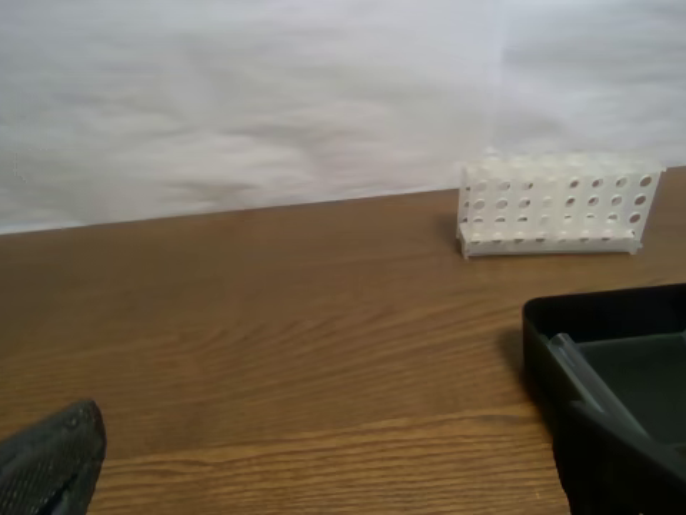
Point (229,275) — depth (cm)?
About 48.7 cm.
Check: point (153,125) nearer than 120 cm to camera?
yes
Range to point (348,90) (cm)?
Roughly 57.4 cm.
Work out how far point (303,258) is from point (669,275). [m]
Roughly 0.360 m.
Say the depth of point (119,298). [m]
Estimated at 0.457 m.
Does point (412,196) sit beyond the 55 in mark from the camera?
no
